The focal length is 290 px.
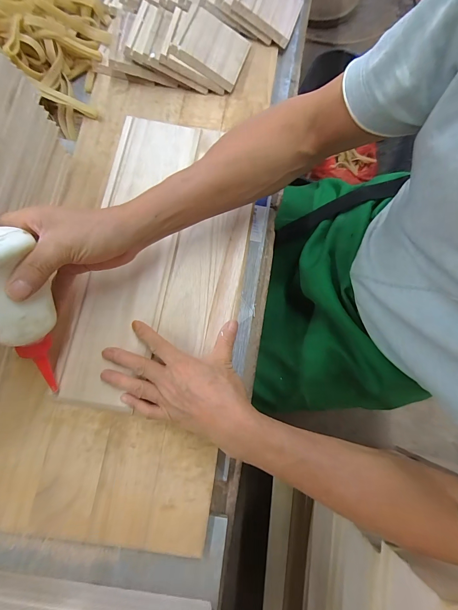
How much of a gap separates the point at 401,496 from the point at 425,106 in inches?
12.16

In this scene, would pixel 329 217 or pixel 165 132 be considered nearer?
pixel 165 132

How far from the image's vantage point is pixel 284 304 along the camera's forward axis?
0.502 metres

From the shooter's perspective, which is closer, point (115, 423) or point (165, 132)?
point (115, 423)

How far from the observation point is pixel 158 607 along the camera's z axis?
285 mm

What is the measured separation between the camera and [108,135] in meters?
0.405

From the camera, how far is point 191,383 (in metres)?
0.285

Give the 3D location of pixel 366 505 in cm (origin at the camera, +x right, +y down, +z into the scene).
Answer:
(11.6, 16.9, 24.3)

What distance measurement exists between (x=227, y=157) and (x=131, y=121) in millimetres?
204

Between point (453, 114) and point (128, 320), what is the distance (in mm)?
344

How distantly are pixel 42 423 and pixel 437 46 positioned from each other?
1.582 ft

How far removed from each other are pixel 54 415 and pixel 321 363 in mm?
349

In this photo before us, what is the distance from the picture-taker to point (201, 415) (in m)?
0.275

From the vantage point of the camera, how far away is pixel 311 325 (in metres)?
0.445

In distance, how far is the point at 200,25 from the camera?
1.352 feet

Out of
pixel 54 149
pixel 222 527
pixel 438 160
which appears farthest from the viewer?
pixel 54 149

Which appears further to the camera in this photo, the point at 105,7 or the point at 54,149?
the point at 105,7

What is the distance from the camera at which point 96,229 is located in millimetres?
247

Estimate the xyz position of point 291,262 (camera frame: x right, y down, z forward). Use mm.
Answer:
(109, -74, 501)

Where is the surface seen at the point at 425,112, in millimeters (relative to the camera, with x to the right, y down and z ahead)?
(148, -145, 218)

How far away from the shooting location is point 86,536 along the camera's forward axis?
0.307 m

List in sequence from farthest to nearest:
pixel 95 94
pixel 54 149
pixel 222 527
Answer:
1. pixel 95 94
2. pixel 54 149
3. pixel 222 527

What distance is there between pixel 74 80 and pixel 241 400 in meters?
0.513
